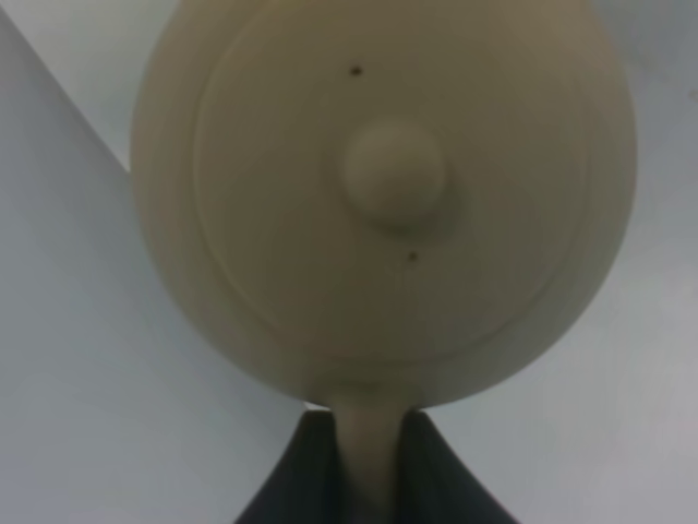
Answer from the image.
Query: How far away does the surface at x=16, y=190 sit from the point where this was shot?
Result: Around 25.8 cm.
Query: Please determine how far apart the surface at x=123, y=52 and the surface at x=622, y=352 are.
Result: My estimate is 18.5 cm.
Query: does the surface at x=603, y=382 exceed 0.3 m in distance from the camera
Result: No.
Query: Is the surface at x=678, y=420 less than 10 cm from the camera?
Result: No.
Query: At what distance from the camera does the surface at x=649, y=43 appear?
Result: It's roughly 15.5 cm from the lens.
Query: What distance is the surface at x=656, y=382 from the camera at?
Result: Close to 21.0 cm.
